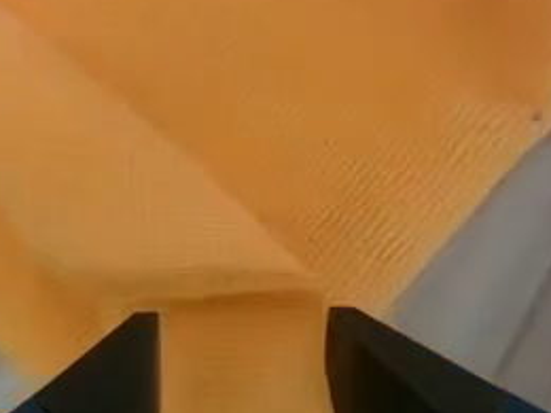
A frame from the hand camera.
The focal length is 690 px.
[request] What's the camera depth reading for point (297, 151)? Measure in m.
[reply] 0.169 meters
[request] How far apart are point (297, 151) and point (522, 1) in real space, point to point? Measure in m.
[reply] 0.071 meters
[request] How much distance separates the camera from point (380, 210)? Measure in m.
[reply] 0.166 meters
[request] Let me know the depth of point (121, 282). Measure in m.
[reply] 0.144 meters
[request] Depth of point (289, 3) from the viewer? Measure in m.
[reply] 0.180 meters
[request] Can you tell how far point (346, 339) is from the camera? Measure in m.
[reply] 0.096 meters
